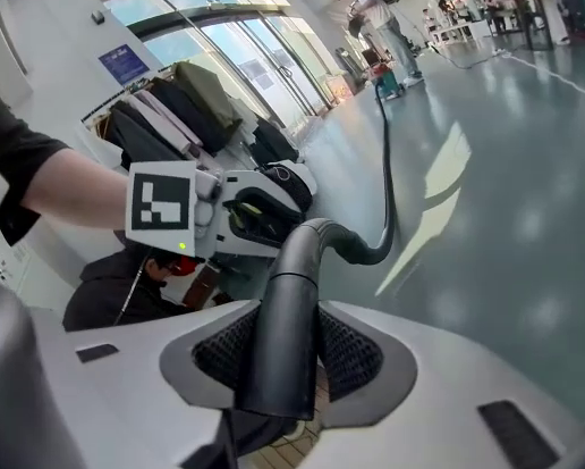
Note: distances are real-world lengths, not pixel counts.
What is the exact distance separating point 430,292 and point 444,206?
0.384 metres

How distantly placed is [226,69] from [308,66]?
6.723ft

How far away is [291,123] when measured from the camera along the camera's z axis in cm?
240.0

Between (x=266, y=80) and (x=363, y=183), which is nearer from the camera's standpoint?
(x=363, y=183)

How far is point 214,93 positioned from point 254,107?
1344mm

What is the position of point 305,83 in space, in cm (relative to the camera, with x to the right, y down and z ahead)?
(25.4, -284.2, 256.1)

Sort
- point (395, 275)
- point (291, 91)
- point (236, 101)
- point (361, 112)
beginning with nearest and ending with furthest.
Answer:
1. point (395, 275)
2. point (236, 101)
3. point (361, 112)
4. point (291, 91)

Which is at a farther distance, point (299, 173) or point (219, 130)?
point (299, 173)

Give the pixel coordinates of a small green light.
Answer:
(181,244)

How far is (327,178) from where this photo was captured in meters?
1.347

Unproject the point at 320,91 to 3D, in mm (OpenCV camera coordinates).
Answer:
(568, -2858, 2776)

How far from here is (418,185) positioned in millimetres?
731

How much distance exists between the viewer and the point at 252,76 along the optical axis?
185.0 centimetres

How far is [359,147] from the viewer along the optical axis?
1342 millimetres

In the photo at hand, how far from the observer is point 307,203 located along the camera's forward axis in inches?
47.76

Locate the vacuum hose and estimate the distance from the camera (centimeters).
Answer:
(388, 174), 89.3 centimeters

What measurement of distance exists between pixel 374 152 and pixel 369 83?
10.859 ft

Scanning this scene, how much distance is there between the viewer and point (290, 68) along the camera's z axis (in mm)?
2304

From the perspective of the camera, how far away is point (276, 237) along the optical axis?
43.92 inches
